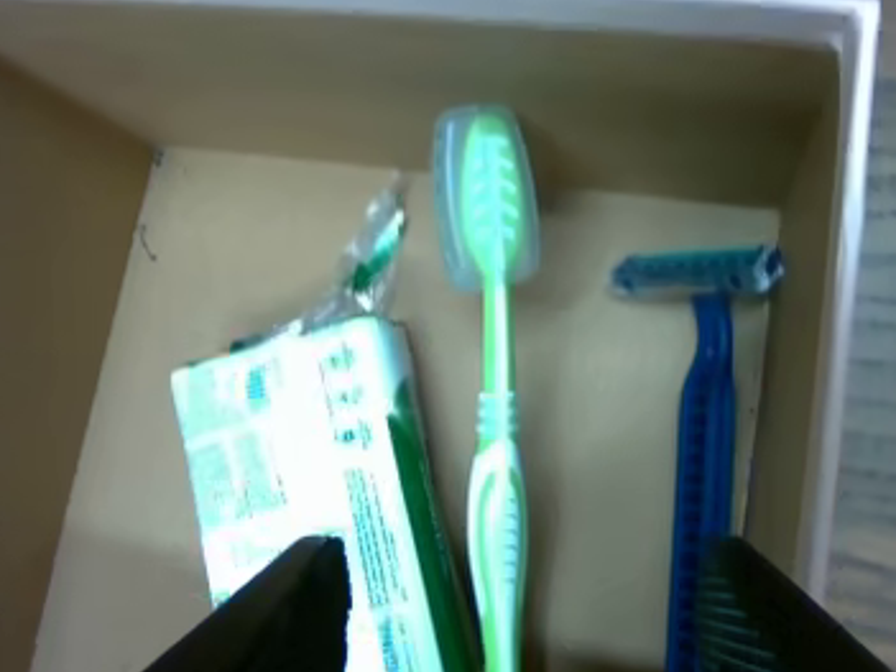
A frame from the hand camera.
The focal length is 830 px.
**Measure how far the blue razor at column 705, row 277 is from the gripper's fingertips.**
Roughly 114 millimeters

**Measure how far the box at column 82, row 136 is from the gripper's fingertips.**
Roughly 180 millimeters

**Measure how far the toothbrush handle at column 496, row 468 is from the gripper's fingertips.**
Roughly 79 millimeters

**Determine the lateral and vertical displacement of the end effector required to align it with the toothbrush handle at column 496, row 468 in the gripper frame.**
3 millimeters to the left, 36 millimeters down

